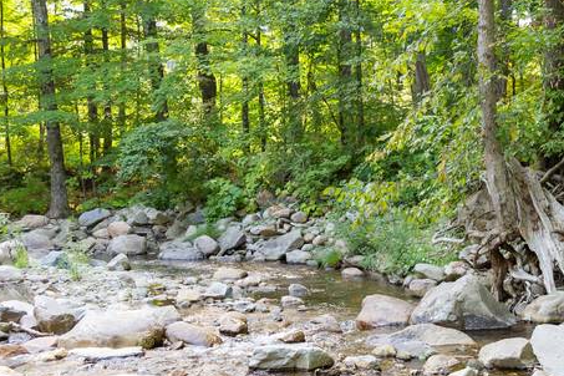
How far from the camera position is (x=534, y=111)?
8374 millimetres

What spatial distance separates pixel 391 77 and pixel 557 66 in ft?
9.76

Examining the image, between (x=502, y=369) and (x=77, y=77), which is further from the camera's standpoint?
(x=77, y=77)

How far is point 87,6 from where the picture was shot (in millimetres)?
21017

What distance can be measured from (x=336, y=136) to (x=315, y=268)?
5778mm

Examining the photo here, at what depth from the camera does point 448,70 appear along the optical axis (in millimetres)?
8343

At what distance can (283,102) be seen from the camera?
1786 centimetres

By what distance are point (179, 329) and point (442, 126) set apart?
405cm

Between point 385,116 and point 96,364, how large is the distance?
12229 mm

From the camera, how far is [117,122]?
847 inches

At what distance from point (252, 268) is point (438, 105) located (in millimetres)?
6367

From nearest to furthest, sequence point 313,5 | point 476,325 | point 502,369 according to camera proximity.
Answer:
point 502,369 < point 476,325 < point 313,5

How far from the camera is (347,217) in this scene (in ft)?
42.2

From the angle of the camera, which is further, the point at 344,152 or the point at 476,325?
the point at 344,152

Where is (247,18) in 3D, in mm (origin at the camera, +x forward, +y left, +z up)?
(16618, 837, 4473)

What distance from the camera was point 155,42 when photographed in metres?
19.5

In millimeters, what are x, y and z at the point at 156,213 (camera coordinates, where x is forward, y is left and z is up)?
(18339, 3421, -708)

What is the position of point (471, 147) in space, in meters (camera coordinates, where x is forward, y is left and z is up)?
(8.01, -2.54, 0.55)

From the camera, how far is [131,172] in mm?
17918

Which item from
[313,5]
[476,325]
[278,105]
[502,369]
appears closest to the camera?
[502,369]

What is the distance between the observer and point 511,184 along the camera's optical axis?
804 cm

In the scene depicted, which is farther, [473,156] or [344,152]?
[344,152]

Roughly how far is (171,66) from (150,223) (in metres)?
4.65
